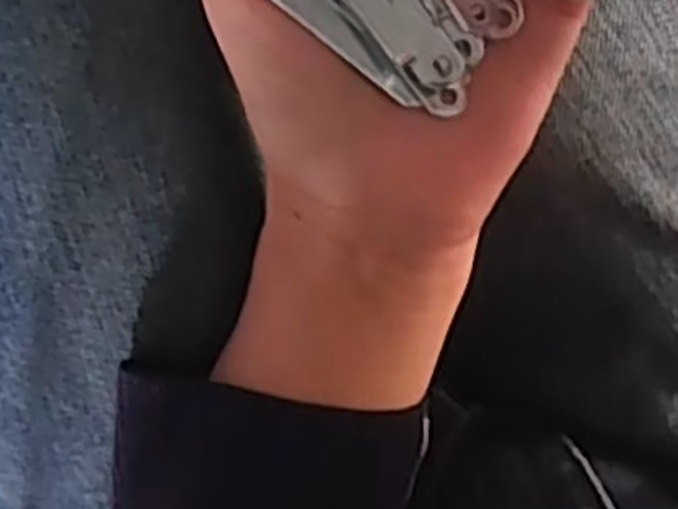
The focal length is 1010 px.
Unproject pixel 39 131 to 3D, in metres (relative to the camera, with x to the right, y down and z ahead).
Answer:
(-0.071, -0.029, 0.239)

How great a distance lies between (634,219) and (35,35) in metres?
0.16

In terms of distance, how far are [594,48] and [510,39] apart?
0.04 metres

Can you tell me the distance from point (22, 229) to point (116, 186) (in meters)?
0.03

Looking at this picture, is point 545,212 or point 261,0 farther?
point 545,212

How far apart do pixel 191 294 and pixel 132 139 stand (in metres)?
0.04

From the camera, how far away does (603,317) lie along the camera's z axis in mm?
293

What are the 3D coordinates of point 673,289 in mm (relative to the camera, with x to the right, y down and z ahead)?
(91, 9, 281)

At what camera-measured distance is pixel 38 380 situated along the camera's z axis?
10.70 inches

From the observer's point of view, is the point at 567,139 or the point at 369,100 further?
the point at 567,139

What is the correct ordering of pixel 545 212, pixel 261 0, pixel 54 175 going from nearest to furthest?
pixel 261 0
pixel 54 175
pixel 545 212

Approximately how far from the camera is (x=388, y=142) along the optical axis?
221mm

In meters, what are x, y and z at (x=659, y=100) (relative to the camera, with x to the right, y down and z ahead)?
(0.081, -0.039, 0.258)

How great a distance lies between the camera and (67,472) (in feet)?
0.92

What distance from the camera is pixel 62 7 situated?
229mm

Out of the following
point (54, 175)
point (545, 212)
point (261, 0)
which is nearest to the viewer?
point (261, 0)

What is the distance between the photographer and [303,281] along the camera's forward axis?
0.24 metres

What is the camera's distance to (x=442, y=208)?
228 mm

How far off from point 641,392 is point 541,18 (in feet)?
0.44

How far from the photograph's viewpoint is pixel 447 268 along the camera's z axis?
0.24m

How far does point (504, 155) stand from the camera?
228 millimetres

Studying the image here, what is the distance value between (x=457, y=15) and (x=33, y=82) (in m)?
0.10
